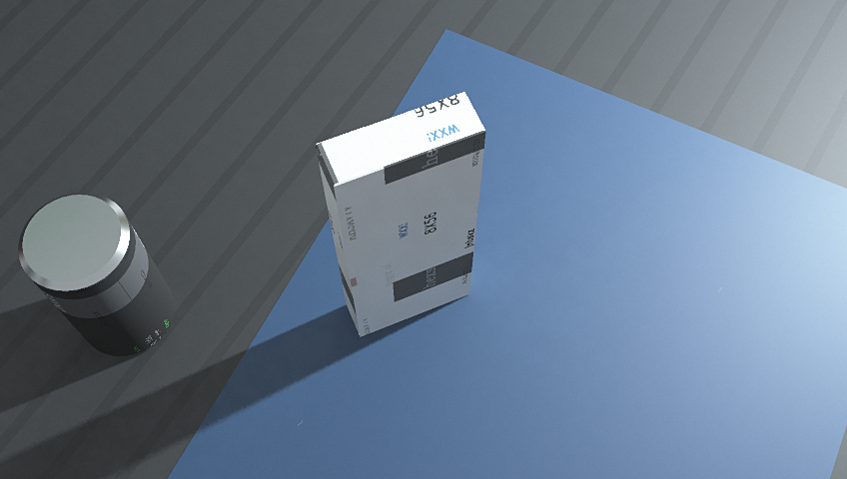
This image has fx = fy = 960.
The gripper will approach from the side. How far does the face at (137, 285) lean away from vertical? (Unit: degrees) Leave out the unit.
0
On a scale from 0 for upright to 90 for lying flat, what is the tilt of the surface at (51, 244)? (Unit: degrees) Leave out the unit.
90
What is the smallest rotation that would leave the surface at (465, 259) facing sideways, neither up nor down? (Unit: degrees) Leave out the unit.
0
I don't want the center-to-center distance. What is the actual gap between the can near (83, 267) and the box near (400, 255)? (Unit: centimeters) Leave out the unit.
12.1
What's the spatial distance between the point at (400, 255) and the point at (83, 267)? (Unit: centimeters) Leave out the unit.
18.6
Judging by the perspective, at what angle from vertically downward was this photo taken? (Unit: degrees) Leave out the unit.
26
